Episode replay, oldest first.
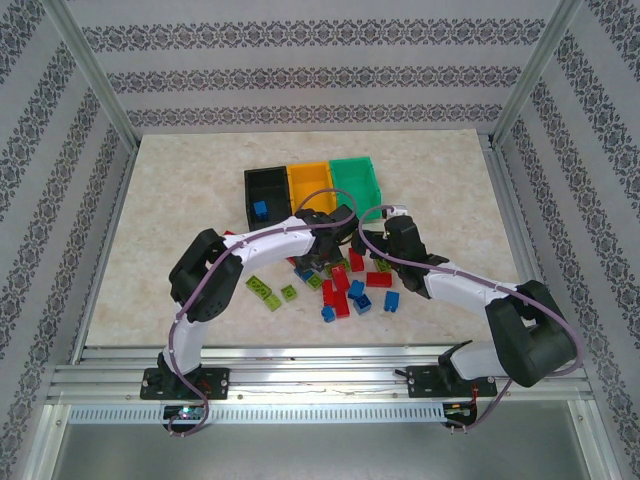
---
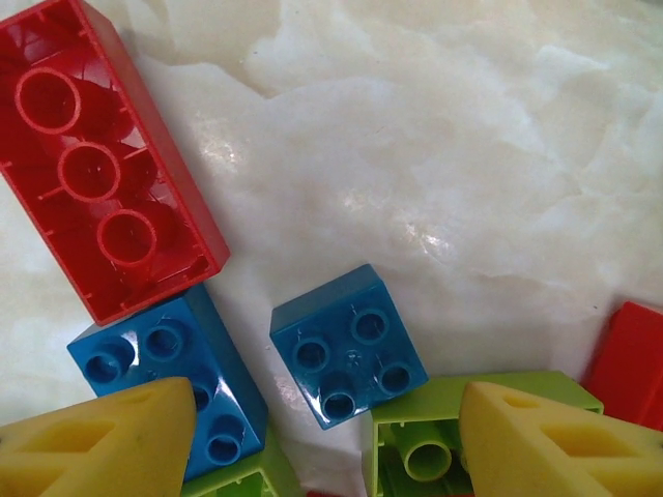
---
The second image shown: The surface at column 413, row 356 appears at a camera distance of 4.2 inches.
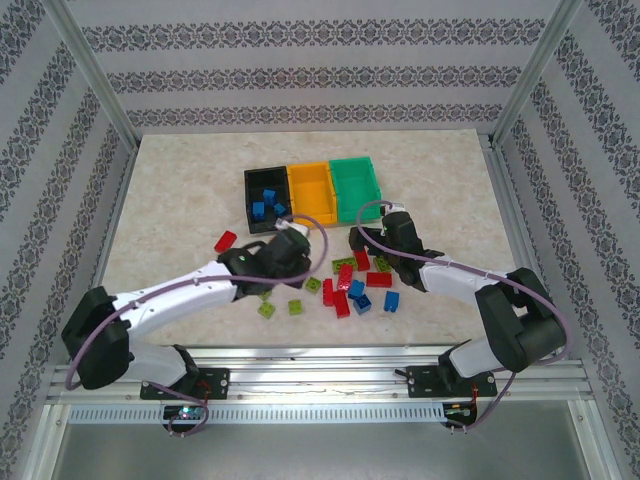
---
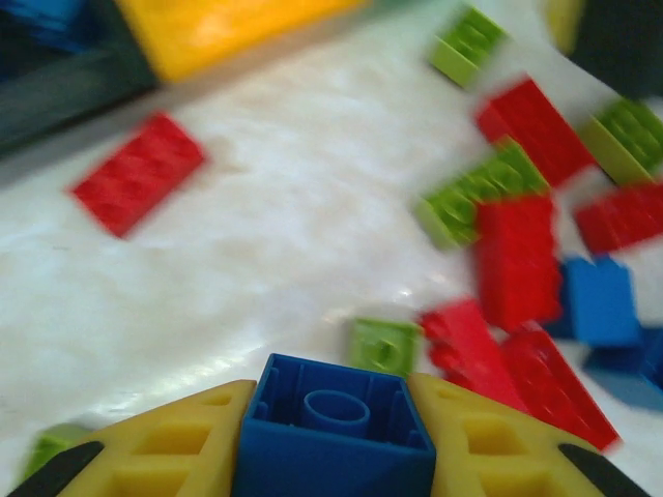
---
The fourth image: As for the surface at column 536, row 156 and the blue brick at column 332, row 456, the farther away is the surface at column 536, row 156.
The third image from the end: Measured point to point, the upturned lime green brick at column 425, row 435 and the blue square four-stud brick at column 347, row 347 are 1.4 inches apart.
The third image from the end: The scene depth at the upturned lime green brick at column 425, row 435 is 4.4 inches.
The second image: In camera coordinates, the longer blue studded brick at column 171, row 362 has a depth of 4.0 inches.
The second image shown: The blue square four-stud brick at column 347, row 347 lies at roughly 4.1 inches from the camera.
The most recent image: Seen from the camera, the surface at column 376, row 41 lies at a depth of 9.8 inches.
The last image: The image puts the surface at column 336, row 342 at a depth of 8.4 inches.
